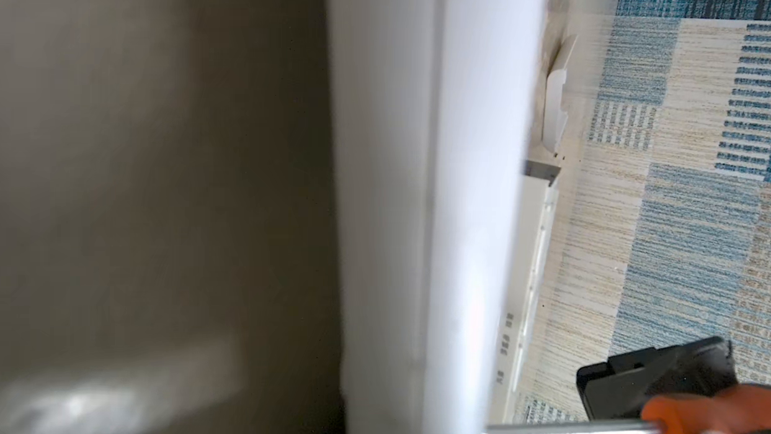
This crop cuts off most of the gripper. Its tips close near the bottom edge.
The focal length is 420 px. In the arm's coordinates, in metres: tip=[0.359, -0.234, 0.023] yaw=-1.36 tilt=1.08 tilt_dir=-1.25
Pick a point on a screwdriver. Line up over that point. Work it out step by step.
Screwdriver: at (670, 426)
Going straight down, the gripper lands at: (358, 410)
Error right in the picture ~ 0.090 m
Error up in the picture ~ -0.054 m
Picture right, in the arm's axes = (cos(yaw), sin(yaw)) = (cos(-1.36), sin(-1.36)) = (0.209, -0.978)
Picture up, in the arm's axes = (-sin(yaw), cos(yaw)) = (0.978, 0.209)
Move = error right * picture right + error up * picture up = 0.090 * (0.209, -0.978) + (-0.054) * (0.978, 0.209) = (-0.034, -0.099) m
Target = tip + move = (0.359, -0.234) + (-0.034, -0.099) = (0.325, -0.333) m
Length of the move = sqrt((-0.034)**2 + (-0.099)**2) = 0.105 m
Lined up before the move (within 0.02 m)? 0.105 >= 0.02, so no
